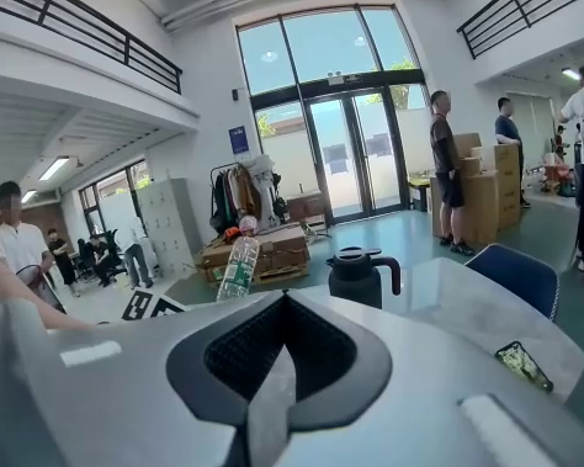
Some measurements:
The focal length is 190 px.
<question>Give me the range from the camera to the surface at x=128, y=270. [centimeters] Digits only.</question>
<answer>273.4</answer>
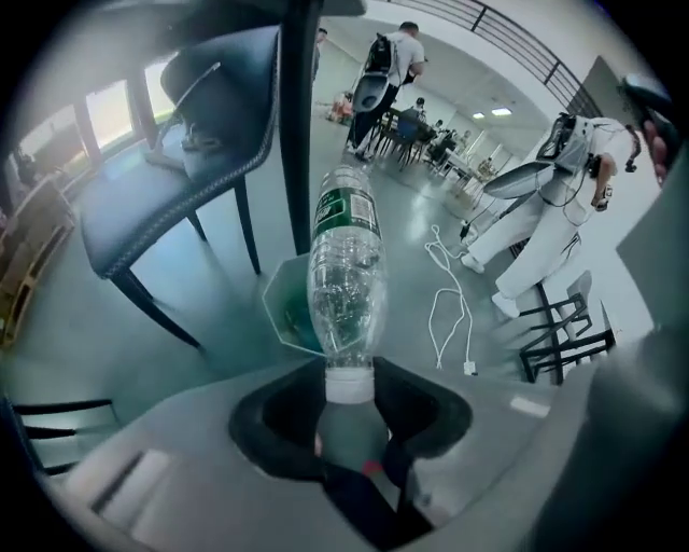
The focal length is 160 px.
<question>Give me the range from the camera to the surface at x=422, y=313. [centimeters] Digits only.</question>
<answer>71.7</answer>
